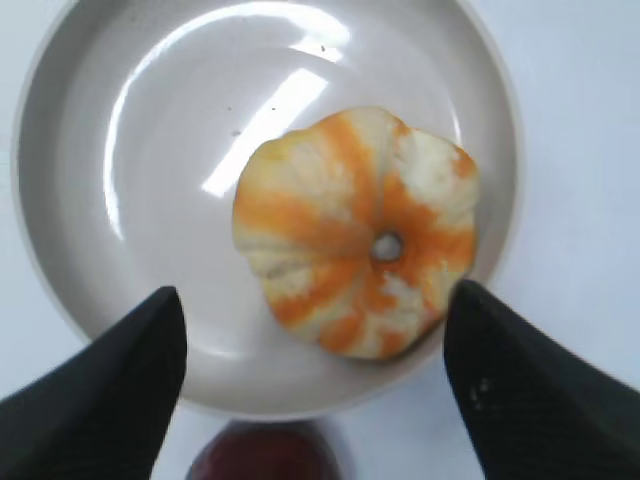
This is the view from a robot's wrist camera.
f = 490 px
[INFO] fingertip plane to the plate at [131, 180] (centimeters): 11.3
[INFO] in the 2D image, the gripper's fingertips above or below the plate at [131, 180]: below
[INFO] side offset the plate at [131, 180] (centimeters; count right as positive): -8.2
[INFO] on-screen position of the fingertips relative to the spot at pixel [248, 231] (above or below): below
